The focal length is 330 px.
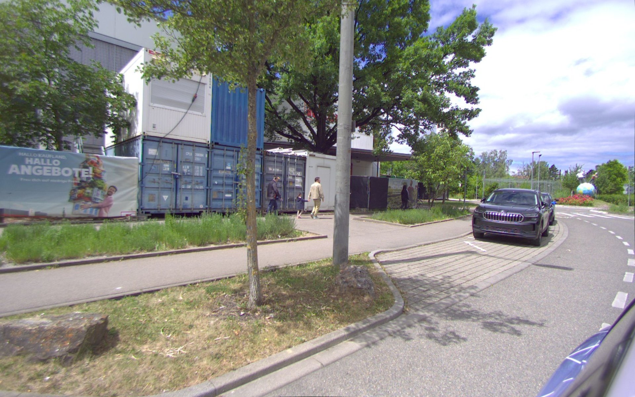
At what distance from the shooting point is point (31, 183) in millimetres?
9142

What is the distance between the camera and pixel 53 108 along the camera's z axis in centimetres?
1118

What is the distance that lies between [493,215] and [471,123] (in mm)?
10153

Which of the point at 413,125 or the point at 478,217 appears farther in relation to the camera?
the point at 413,125

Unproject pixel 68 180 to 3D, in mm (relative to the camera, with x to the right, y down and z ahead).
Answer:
(-7230, -413, 9693)

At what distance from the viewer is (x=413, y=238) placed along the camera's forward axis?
9478mm

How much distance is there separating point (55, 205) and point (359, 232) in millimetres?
8940

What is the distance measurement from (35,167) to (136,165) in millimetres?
2565

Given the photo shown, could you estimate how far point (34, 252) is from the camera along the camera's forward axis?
5.17 metres

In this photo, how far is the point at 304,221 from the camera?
1223 centimetres

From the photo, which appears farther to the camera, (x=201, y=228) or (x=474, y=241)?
(x=474, y=241)

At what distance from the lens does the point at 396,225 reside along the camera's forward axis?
12.2 meters

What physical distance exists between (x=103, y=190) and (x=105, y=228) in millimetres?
4239

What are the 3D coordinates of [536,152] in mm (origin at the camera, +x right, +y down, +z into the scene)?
(20728, -3759, 30511)

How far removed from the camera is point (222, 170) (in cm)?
1309

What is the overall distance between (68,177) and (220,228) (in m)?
5.57

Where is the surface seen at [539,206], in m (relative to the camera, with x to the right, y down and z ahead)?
(6.55, 0.34, 9.50)

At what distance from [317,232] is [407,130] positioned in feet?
43.7

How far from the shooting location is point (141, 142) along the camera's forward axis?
10957mm

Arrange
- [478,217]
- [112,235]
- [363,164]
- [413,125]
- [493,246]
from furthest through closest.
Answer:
[363,164]
[413,125]
[478,217]
[493,246]
[112,235]

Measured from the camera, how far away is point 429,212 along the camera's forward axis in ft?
51.7

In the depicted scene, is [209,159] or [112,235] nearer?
[112,235]

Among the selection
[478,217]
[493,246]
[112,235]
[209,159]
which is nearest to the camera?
[112,235]
